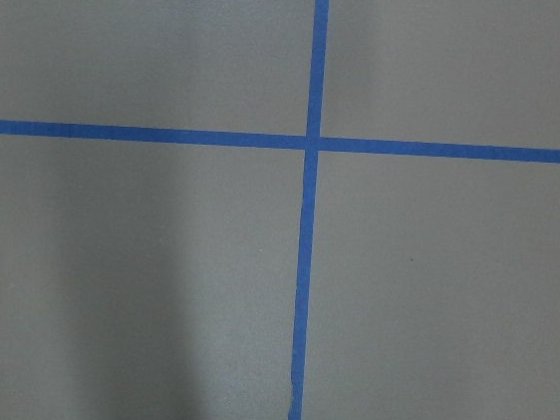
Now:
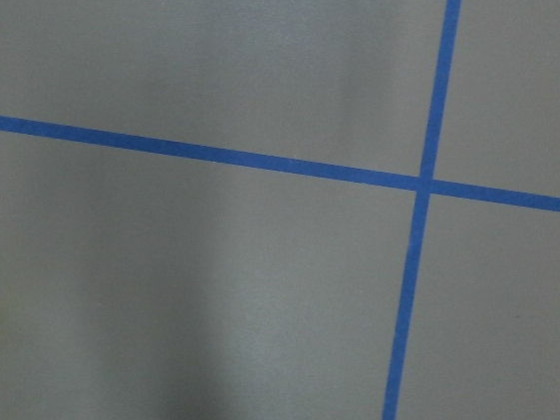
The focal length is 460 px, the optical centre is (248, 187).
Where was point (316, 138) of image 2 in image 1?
[205, 108]
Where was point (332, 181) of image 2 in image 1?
[225, 147]
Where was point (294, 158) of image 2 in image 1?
[187, 128]
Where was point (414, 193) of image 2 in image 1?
[303, 151]
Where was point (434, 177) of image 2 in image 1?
[321, 134]
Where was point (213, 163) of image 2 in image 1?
[111, 140]
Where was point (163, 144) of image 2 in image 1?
[61, 126]
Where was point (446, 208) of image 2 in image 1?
[335, 162]
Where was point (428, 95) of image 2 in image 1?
[307, 58]
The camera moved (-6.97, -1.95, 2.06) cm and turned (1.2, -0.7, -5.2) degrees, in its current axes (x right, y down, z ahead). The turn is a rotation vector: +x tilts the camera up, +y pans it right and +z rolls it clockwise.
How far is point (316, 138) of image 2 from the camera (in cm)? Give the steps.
In image 1: (205, 108)
Lens distortion: small
Corrected for the turn = (205, 108) rotated by (-1.2, 0.7, 5.2) degrees = (218, 115)
Shift in x = 218 - 316 = -98 px
Pixels from centre = 218 - 248 = -30 px
Depth = (focal length × move right - pixels from centre × move ahead) / shift = (460 × (-6.97) - (-30) × 2.06) / (-98) = (-3206.2 - (-61.8)) / (-98) = -3144.4 / (-98) = 32.1 cm
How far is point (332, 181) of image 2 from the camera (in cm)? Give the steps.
In image 1: (225, 147)
Lens distortion: small
Corrected for the turn = (225, 147) rotated by (-1.2, 0.7, 5.2) degrees = (234, 155)
Shift in x = 234 - 332 = -98 px
Pixels from centre = 234 - 248 = -14 px
Depth = (focal length × move right - pixels from centre × move ahead) / shift = (460 × (-6.97) - (-14) × 2.06) / (-98) = (-3206.2 - (-28.84)) / (-98) = -3177.36 / (-98) = 32.4 cm
